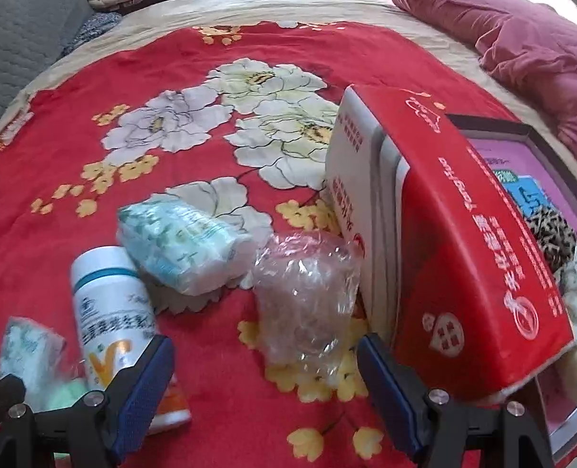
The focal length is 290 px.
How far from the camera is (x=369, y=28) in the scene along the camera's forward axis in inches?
20.09

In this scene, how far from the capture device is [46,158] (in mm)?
278

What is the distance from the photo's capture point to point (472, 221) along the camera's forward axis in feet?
0.34

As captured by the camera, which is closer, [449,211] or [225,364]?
[449,211]

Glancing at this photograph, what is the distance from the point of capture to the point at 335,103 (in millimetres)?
314

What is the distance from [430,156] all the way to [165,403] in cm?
17.2

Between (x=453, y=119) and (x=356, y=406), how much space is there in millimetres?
284

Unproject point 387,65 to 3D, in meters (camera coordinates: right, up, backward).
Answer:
(0.161, 0.272, -0.393)

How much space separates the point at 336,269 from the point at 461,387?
0.08m

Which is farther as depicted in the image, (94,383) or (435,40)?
(435,40)

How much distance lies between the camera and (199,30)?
0.44m

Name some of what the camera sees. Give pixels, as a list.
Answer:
- rumpled maroon quilt [557,71]
- crumpled clear plastic bag [305,294]

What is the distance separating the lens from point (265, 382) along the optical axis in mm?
142

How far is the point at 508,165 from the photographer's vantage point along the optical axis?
25.2 centimetres

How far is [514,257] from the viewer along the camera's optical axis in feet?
0.31

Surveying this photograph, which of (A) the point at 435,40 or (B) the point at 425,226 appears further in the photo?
(A) the point at 435,40

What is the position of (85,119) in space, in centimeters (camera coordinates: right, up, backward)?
(-29.1, 17.6, -32.8)

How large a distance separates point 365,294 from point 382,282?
0.02 metres
